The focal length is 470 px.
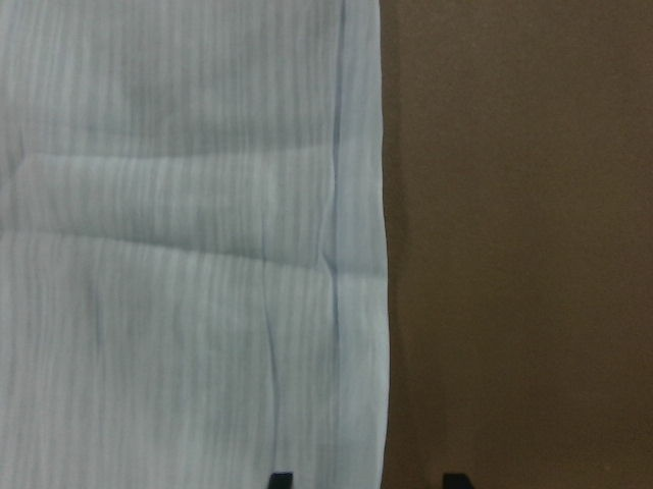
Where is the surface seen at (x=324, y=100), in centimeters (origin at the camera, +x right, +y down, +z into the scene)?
(-0.1, -5.0, 16.5)

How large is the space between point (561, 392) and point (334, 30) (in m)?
0.14

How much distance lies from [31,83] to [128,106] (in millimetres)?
36

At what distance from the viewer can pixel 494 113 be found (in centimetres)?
16.3

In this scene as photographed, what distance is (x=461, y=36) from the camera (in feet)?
0.54

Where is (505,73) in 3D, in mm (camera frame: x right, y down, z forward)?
(62, -59, 163)

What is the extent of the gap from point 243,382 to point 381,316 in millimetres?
52

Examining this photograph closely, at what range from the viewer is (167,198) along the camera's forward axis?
0.537 feet

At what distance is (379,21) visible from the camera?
0.535 feet

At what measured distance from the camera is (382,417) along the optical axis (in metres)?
0.16

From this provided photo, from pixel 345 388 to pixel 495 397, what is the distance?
0.163ft

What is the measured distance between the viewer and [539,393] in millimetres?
155

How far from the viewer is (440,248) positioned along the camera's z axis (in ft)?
0.52

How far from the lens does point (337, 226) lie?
16.1 cm

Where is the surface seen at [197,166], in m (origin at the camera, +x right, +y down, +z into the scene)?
(-0.045, -0.027, 0.164)

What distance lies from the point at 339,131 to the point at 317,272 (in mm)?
49

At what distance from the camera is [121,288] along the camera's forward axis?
0.532 feet

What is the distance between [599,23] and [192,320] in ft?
0.57
